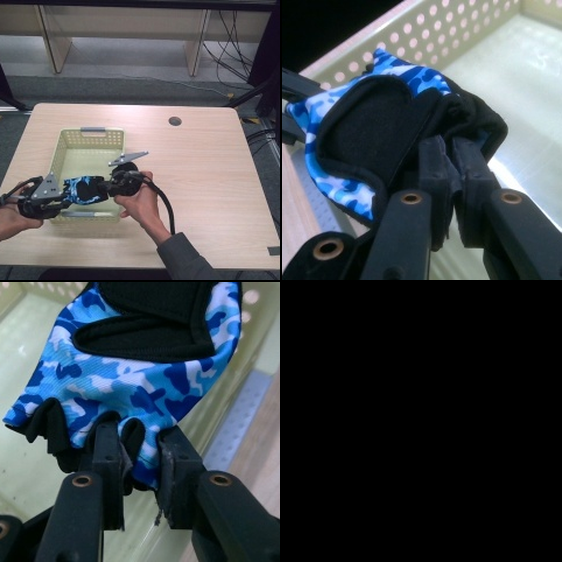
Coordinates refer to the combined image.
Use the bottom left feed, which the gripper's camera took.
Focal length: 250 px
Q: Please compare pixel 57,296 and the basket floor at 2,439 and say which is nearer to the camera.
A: the basket floor at 2,439
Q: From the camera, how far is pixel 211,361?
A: about 8.2 centimeters
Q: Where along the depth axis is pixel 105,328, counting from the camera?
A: about 9.2 centimeters
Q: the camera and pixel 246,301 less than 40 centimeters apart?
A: yes
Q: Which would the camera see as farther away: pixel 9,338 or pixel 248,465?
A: pixel 9,338
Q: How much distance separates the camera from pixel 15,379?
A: about 24.2 centimeters
